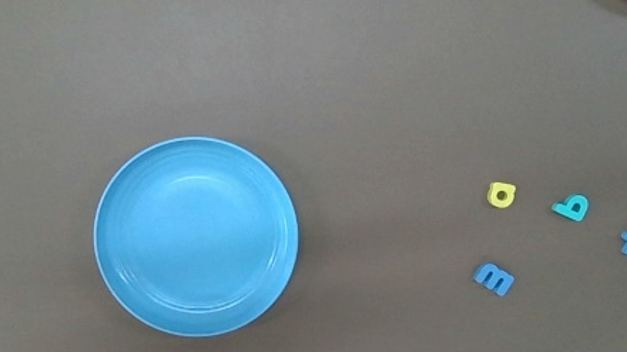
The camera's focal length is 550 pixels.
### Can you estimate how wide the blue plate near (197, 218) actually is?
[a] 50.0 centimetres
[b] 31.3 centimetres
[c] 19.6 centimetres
[c]

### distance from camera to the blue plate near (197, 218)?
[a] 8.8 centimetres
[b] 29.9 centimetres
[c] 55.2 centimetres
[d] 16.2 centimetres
[c]

